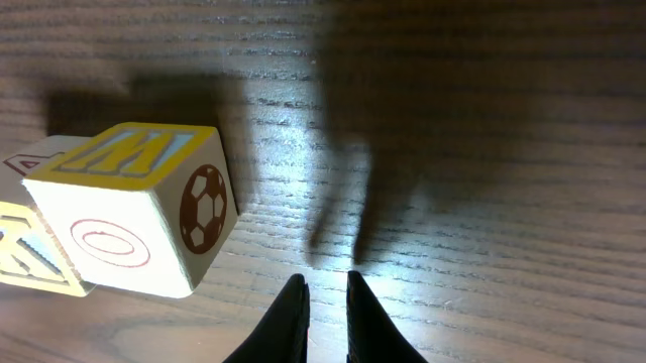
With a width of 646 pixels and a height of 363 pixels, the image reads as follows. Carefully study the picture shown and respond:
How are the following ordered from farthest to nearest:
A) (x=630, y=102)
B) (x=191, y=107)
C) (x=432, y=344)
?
1. (x=432, y=344)
2. (x=191, y=107)
3. (x=630, y=102)

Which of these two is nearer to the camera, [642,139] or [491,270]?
[642,139]

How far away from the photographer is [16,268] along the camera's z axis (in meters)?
0.082

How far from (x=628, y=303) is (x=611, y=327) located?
1.0 centimetres

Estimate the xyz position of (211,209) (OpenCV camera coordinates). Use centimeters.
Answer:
(-2.7, 0.7, 8.1)

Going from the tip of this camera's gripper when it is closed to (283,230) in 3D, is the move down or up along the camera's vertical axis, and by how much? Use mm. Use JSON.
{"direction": "up", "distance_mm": 20}

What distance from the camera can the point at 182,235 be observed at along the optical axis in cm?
7.0

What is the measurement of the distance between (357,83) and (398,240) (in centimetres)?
4.4

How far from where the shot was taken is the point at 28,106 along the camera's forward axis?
0.302 feet

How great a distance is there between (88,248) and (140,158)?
0.92 inches

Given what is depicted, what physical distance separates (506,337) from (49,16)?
0.495ft

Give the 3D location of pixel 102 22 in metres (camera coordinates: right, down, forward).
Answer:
(-0.050, -0.036, 0.074)

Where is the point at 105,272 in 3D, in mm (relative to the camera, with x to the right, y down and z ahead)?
(-50, 22, 75)

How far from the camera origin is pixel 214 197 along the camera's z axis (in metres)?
0.081

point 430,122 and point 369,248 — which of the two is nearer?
point 430,122

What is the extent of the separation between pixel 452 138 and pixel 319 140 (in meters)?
0.030

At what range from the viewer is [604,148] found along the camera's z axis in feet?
0.214

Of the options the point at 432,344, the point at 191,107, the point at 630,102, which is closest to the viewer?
the point at 630,102

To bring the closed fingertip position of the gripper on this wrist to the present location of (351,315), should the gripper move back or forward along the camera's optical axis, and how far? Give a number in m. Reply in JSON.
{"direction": "back", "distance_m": 0.018}

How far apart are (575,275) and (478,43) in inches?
2.58

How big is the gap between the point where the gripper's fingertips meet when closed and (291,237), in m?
0.020

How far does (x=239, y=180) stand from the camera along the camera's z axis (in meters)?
0.090

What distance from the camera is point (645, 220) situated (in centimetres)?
7.1

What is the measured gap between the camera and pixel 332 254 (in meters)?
0.097

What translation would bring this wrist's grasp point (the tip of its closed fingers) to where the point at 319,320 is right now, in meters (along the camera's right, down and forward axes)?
(0.000, 0.015, 0.022)

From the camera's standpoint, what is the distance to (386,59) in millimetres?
65

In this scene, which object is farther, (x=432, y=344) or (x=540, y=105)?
(x=432, y=344)
